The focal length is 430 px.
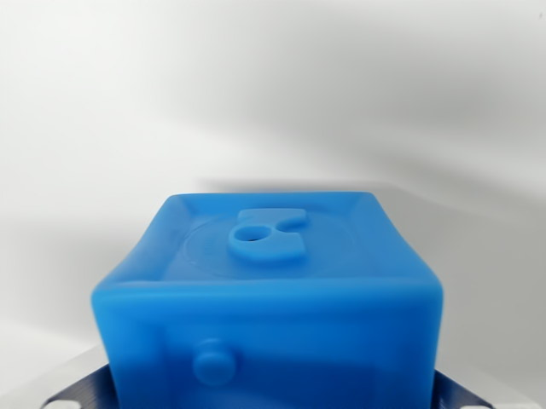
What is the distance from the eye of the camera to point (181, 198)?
0.351ft

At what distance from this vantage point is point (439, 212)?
0.136 meters

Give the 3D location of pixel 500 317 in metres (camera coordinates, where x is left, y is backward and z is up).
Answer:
(-0.075, -0.148, -0.038)

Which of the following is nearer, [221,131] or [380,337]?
[380,337]

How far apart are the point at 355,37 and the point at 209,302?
88 millimetres

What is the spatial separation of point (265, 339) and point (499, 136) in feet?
0.324

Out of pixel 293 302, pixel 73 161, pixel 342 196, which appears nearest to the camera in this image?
pixel 293 302

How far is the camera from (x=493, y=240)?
0.139 meters

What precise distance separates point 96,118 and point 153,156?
19 millimetres

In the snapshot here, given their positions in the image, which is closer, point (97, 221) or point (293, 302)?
point (293, 302)

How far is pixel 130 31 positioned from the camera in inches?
4.73

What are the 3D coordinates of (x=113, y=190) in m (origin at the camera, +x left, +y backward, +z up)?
(0.051, -0.134, 0.005)

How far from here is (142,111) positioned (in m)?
0.127

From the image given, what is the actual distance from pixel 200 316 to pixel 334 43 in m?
0.087

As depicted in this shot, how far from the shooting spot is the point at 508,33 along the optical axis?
0.396 feet

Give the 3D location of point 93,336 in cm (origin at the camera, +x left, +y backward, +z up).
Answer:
(6.4, -14.9, -4.5)

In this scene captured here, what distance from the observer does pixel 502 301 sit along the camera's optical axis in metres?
0.146

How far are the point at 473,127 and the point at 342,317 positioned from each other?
0.282 ft

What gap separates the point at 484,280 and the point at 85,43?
14.2cm

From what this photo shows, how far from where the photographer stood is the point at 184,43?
0.121m

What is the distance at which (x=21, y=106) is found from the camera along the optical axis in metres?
0.126

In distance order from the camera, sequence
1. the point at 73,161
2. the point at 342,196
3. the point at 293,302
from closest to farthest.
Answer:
the point at 293,302 < the point at 342,196 < the point at 73,161
